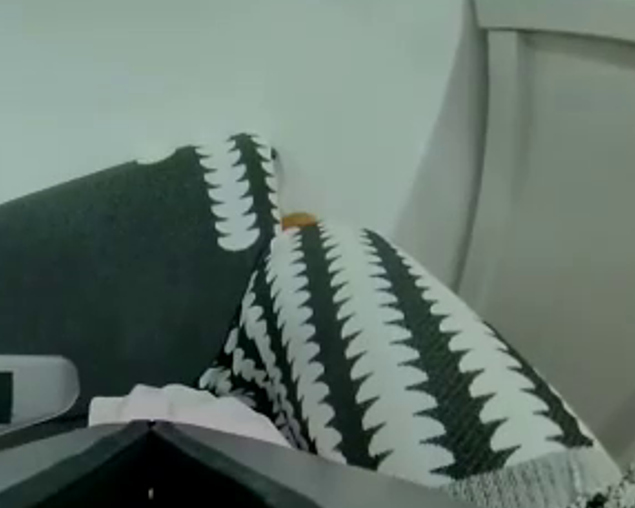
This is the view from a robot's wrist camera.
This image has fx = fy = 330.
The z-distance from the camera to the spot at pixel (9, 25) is 7.9 inches.
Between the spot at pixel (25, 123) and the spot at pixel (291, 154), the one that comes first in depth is the spot at pixel (25, 123).
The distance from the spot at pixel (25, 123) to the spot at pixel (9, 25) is 4.4 inches.
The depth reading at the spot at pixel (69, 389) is 4.2 inches.
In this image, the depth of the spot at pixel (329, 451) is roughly 8.9 inches.
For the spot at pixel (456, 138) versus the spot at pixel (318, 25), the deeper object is the spot at pixel (456, 138).
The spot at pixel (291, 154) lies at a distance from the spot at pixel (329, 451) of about 13.2 inches.
